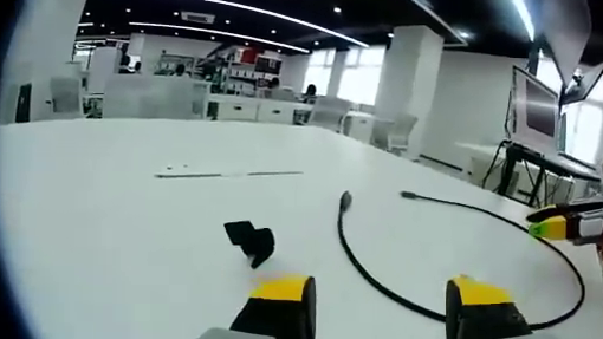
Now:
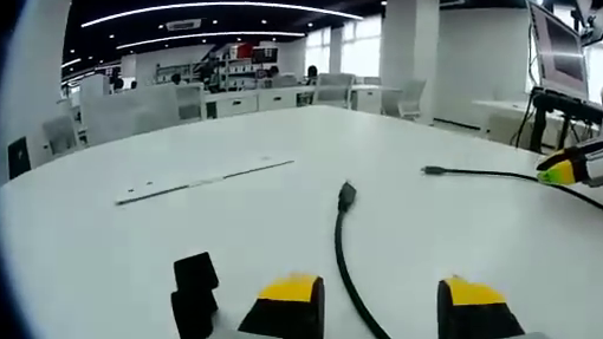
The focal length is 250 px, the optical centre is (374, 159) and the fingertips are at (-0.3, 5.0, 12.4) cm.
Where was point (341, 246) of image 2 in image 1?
[344, 236]
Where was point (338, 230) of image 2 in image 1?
[340, 223]
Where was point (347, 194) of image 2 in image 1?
[345, 200]
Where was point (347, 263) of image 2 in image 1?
[352, 251]
